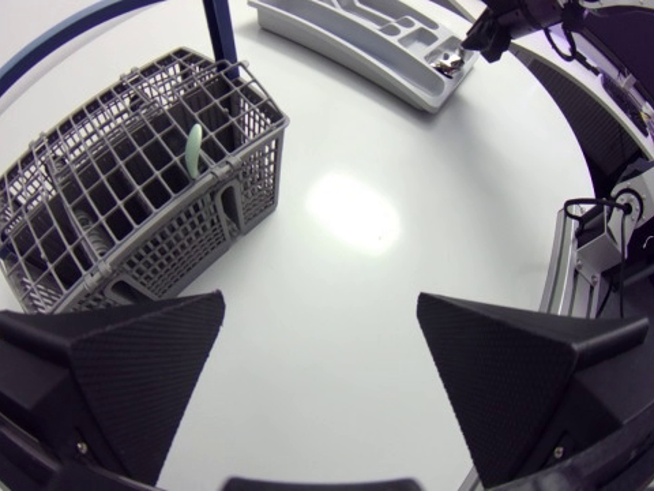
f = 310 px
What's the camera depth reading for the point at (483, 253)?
324 millimeters
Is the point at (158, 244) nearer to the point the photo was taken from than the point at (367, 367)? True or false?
True
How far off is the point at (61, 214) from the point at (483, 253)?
396 millimeters
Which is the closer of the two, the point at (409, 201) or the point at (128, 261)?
The point at (128, 261)
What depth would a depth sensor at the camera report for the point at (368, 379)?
254 millimeters
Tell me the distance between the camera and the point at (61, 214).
146 millimeters
